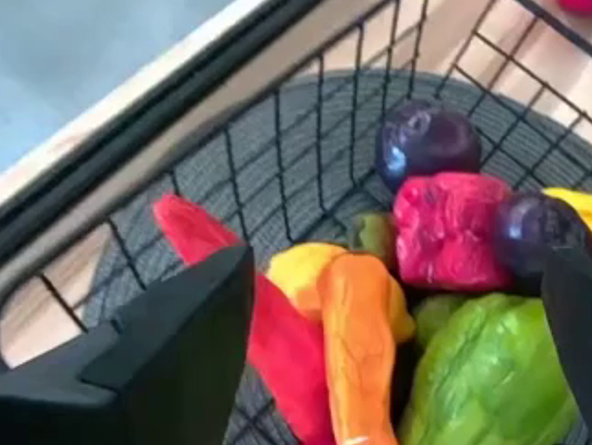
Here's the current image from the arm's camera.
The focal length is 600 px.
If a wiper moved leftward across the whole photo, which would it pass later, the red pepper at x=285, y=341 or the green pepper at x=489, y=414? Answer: the red pepper
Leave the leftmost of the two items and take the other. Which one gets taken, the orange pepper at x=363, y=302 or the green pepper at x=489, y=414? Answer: the green pepper
